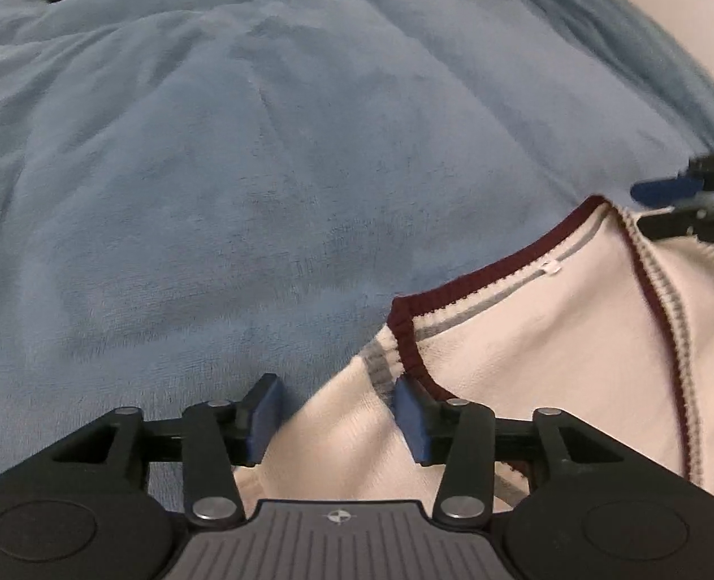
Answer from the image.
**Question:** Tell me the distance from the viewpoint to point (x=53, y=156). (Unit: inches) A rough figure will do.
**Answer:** 7 in

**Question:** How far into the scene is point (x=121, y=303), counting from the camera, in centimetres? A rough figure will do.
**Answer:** 15 cm

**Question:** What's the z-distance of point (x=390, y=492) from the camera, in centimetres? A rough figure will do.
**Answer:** 13 cm

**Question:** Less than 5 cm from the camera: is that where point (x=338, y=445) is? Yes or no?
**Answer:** no

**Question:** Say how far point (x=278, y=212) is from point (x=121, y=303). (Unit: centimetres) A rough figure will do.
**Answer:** 8 cm

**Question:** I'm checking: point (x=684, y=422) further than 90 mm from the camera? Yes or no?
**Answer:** yes

